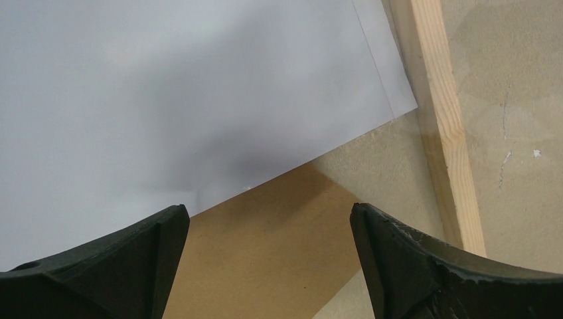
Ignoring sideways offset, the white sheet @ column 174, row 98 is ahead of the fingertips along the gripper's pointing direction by 5 cm.
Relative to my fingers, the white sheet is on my left.
